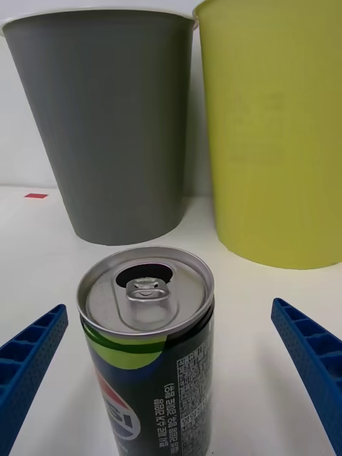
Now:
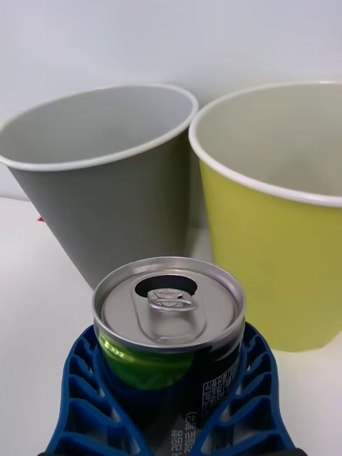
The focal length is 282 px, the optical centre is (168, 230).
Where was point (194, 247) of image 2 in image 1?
[187, 207]
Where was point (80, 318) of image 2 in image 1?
[62, 255]
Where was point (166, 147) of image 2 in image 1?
[171, 19]
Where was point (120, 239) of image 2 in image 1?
[119, 126]
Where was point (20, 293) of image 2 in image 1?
out of view
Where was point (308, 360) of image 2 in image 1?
[322, 273]
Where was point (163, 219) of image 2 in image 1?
[163, 115]
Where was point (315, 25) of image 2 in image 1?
out of view
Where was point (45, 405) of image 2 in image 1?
[10, 321]
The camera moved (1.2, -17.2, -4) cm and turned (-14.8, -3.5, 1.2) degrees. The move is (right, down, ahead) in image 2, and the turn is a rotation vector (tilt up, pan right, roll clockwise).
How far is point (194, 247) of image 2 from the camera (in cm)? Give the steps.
Match in image 1: (187, 207)
Lens distortion: small
Corrected for the turn = (187, 207) rotated by (14.8, 3.5, -1.2) degrees = (205, 129)
Parallax in y = 129 - 247 = -118 px
Pixels from centre = 129 - 230 = -101 px
Depth = (focal length · move down - pixels from centre · move ahead) / parallax = (282 · (-17.2) - (-101) · (-4)) / (-118) = (-4850.4 - 404) / (-118) = -5254.4 / (-118) = 44.5 cm
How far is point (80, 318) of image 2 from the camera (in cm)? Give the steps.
Match in image 1: (62, 255)
Lens distortion: small
Corrected for the turn = (62, 255) rotated by (14.8, 3.5, -1.2) degrees = (80, 184)
Parallax in y = 184 - 318 = -134 px
Pixels from centre = 184 - 230 = -46 px
Depth = (focal length · move down - pixels from centre · move ahead) / parallax = (282 · (-17.2) - (-46) · (-4)) / (-134) = (-4850.4 - 184) / (-134) = -5034.4 / (-134) = 37.6 cm
